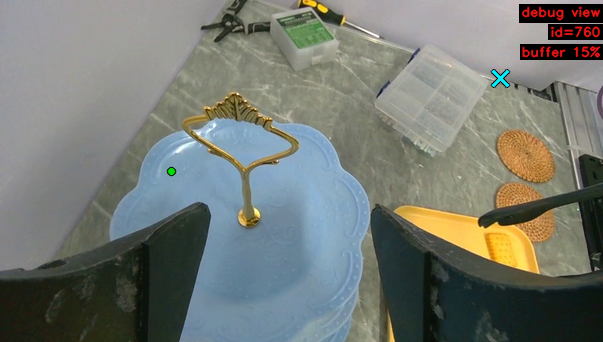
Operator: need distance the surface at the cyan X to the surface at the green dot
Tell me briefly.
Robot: roughly 737 millimetres
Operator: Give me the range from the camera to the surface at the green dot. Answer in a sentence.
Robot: It's about 206 millimetres away.
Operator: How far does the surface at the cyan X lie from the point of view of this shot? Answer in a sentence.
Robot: The camera is 674 millimetres from the surface at the cyan X.
